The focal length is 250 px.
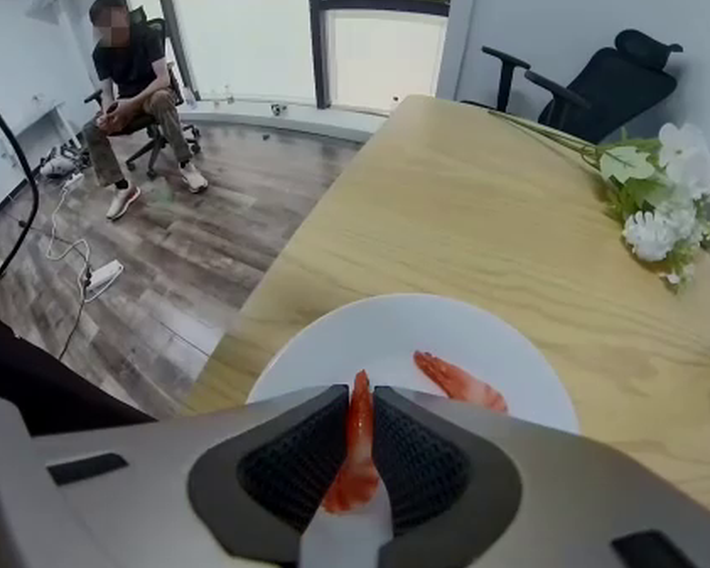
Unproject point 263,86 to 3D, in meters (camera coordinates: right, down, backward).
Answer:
(-0.845, -1.783, -1.873)

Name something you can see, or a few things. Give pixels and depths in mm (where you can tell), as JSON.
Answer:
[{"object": "white plate", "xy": [505, 348], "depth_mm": 115}, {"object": "person", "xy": [134, 71]}]

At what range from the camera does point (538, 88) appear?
37.23 inches

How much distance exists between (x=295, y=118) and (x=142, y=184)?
1313mm

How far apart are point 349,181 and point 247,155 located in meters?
1.835

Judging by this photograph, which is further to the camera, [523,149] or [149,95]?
[149,95]

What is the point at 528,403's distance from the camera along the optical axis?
10.6cm

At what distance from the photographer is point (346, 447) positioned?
102 millimetres

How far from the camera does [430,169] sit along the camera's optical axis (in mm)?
217

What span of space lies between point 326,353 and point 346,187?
14.1 cm

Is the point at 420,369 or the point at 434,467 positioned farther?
the point at 420,369

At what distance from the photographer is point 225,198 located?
139.5cm

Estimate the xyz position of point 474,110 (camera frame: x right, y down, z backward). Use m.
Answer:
(0.172, -0.248, -0.298)

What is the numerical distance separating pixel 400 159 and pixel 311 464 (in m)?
0.241

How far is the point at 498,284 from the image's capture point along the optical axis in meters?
0.152

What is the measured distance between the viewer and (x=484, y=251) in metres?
0.165

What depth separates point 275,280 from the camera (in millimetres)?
159

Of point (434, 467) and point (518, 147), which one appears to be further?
point (518, 147)
